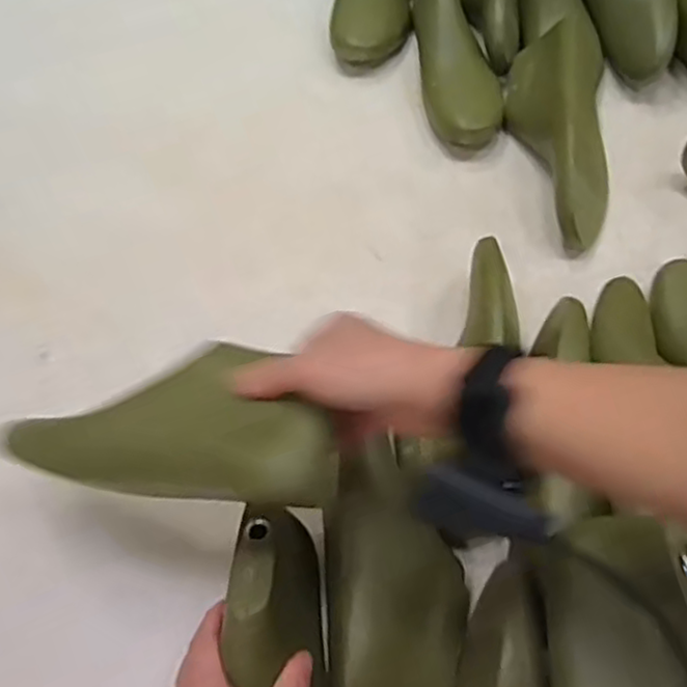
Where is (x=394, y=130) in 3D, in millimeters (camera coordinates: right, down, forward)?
(58, -219, 786)

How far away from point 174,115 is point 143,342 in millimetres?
283

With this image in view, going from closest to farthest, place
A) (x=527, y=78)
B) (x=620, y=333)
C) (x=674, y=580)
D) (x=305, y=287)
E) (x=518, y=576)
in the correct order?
1. (x=674, y=580)
2. (x=518, y=576)
3. (x=620, y=333)
4. (x=305, y=287)
5. (x=527, y=78)

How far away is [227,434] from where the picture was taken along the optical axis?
1.403 ft

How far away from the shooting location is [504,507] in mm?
344

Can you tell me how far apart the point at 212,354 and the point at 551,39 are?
501 millimetres

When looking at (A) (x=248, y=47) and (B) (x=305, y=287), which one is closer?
(B) (x=305, y=287)

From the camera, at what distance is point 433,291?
0.653m

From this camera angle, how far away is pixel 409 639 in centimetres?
46.9

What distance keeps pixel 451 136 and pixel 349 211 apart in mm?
136

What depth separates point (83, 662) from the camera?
1.784 ft

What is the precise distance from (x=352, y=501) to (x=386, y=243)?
0.275 m

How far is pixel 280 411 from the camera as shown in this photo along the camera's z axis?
1.355 ft

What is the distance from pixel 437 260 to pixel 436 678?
0.363 metres

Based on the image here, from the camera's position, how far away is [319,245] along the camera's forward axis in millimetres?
691

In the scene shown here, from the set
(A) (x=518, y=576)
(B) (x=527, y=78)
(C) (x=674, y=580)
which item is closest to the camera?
(C) (x=674, y=580)

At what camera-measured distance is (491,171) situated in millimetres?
736

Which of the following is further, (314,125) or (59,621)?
(314,125)

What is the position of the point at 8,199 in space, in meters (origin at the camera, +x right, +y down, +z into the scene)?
(-0.304, -0.130, 0.767)

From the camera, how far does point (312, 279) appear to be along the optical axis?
65.7cm

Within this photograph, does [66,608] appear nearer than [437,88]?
Yes

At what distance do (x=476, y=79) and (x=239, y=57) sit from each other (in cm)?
26.1

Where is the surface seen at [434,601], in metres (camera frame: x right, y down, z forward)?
(0.062, 0.176, 0.484)
